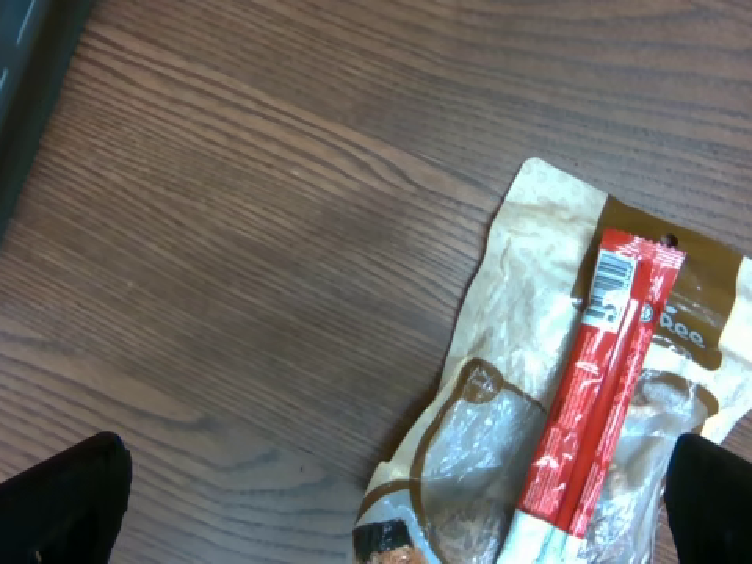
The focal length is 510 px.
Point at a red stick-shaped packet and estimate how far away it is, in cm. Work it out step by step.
Position in the image: (638, 265)
Edge pixels: (557, 396), (624, 418)
Span in pixels = sqrt((624 - 557)^2 + (418 - 396)^2) = 71 px
Real span: about 2.7 cm
Distance from the camera = focal length * real span / span in pixels = 510 * 2.7 / 71 = 19.4 cm
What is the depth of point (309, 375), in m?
0.26
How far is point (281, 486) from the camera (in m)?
0.26
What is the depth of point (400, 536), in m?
0.23
